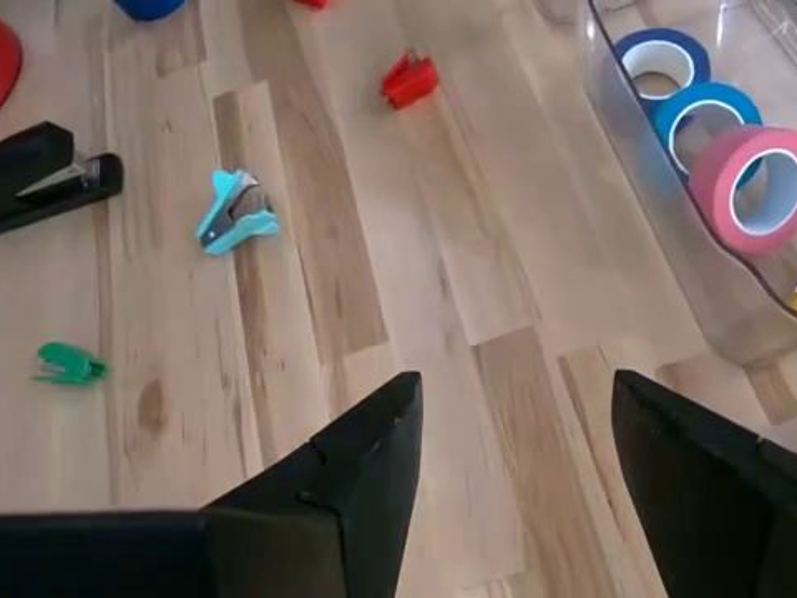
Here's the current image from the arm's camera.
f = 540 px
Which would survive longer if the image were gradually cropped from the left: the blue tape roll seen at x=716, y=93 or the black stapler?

The blue tape roll.

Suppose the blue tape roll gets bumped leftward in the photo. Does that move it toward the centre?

Yes.

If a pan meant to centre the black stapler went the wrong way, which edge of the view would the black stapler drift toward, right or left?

Left.

